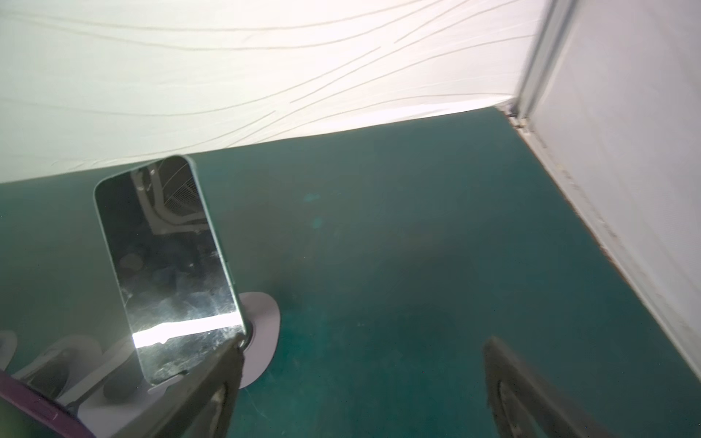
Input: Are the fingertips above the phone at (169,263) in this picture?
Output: No
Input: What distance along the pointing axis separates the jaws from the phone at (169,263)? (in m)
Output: 0.082 m
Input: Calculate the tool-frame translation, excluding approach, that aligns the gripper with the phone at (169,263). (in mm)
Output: Left by 138 mm / down by 24 mm
